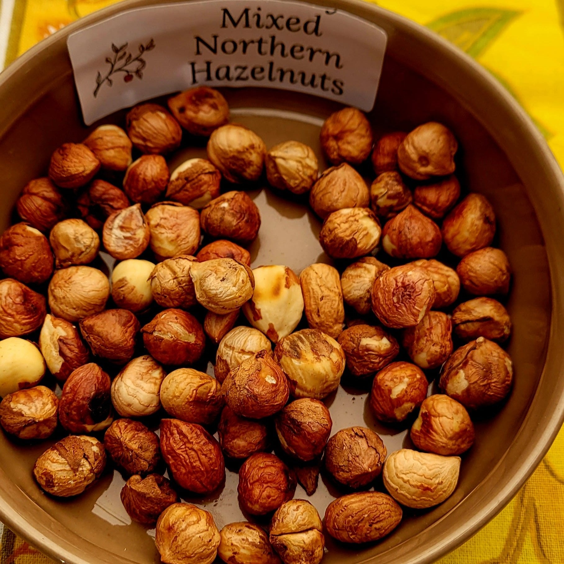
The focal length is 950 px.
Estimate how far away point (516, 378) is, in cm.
21.2
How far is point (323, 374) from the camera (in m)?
0.208
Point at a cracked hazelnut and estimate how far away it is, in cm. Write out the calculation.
Pixel: (70, 465)
Opposite edges: (38, 483), (103, 447)
Span in pixels = √((103 − 38)² + (483 − 447)²) = 74 px
Real span ≈ 1.6 cm
Distance = focal length × real span / span in pixels = 950 × 1.6 / 74 = 20.5 cm
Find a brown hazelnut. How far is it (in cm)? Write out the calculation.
Pixel: (478, 374)
Opposite edges: (442, 389), (510, 360)
Span in pixels = √((510 − 442)² + (389 − 360)²) = 74 px
Real span ≈ 1.7 cm
Distance = focal length × real span / span in pixels = 950 × 1.7 / 74 = 21.8 cm
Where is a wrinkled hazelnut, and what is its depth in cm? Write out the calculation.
Pixel: (192, 456)
Opposite edges: (166, 419), (215, 489)
Span in pixels = √((215 − 166)² + (489 − 419)²) = 85 px
Real span ≈ 1.8 cm
Distance = focal length × real span / span in pixels = 950 × 1.8 / 85 = 20.1 cm
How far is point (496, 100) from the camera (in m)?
0.215
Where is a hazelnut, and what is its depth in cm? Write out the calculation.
Pixel: (275, 302)
Opposite edges: (273, 342), (276, 264)
Span in pixels = √((276 − 273)² + (342 − 264)²) = 78 px
Real span ≈ 1.8 cm
Distance = focal length × real span / span in pixels = 950 × 1.8 / 78 = 21.9 cm
